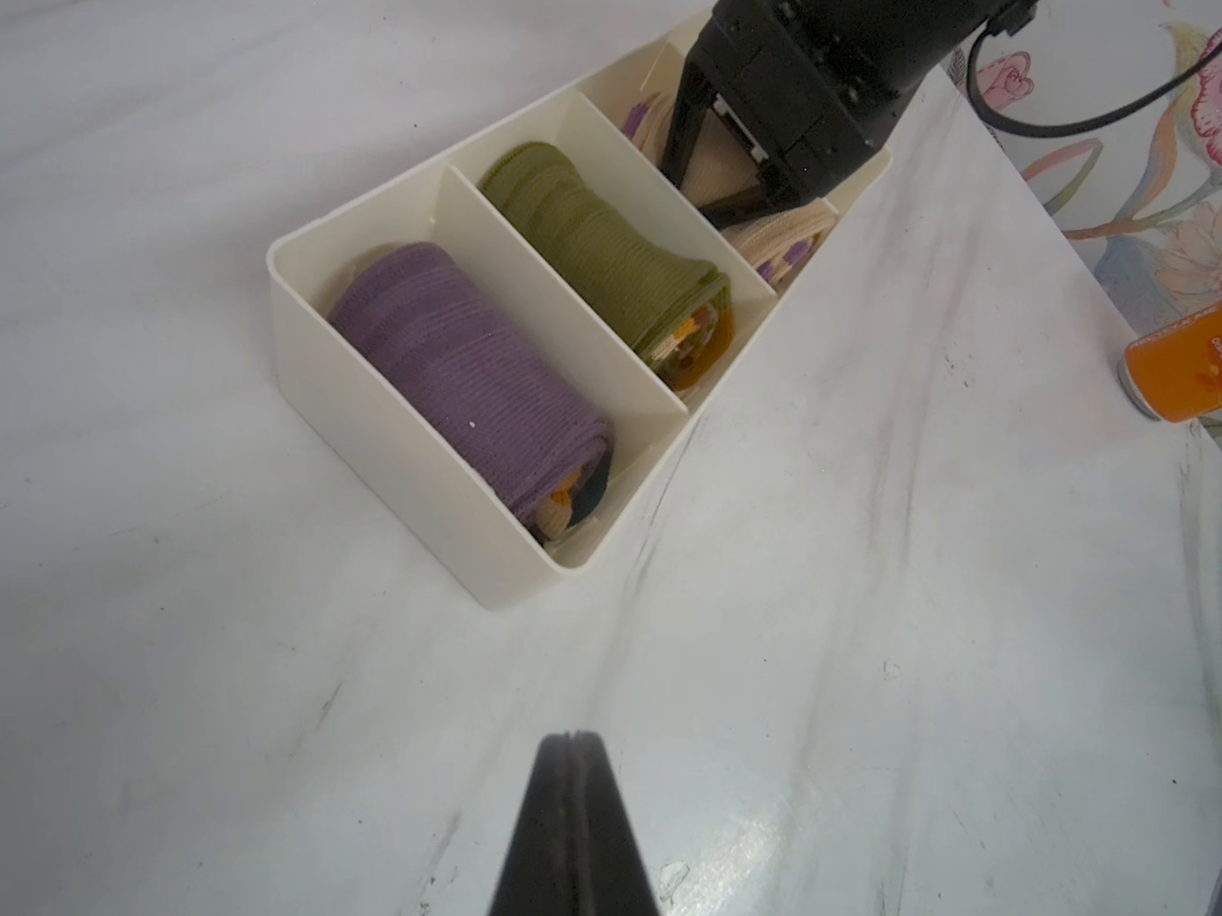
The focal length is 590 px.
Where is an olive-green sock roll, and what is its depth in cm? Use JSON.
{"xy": [595, 240], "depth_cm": 22.1}
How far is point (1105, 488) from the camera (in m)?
0.402
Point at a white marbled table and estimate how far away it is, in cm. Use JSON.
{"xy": [101, 652], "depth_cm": 16.9}
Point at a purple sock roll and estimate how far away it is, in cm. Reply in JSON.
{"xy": [467, 379], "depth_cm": 18.1}
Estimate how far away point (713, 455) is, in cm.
28.1
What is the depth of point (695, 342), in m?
0.233
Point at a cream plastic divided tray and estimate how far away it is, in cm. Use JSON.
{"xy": [366, 460], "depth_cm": 20.1}
